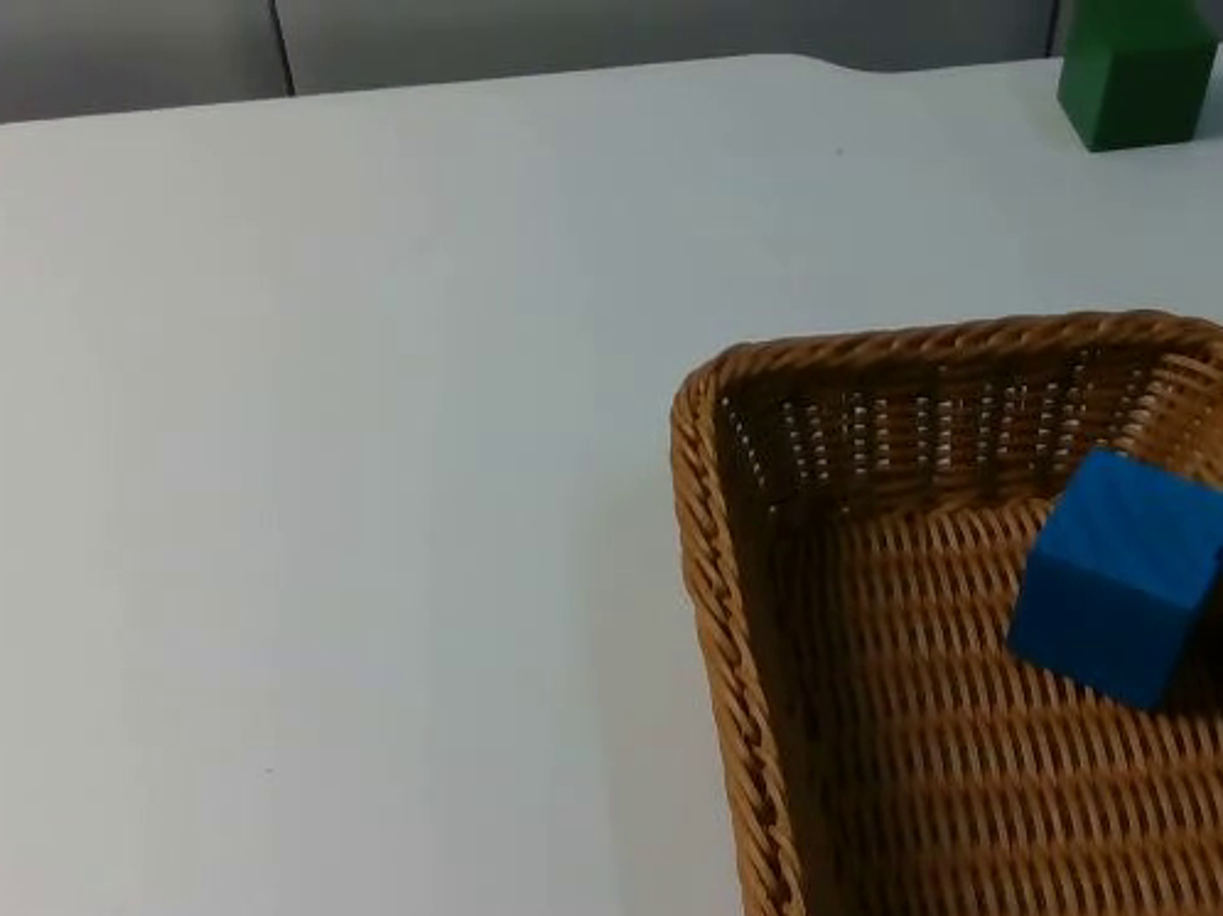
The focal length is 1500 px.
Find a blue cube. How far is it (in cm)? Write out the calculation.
Position in the image: (1125, 578)
Edge pixels: (1075, 680), (1170, 472)
Span in pixels = sqrt((1170 - 1075)**2 + (680 - 472)**2) = 229 px
Physical span ~ 7.0 cm
Distance from the camera = focal length * physical span / span in pixels = 1500 * 7.0 / 229 = 45.9 cm
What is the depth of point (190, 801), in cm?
47.4
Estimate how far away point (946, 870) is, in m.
0.441
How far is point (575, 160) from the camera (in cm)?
70.5
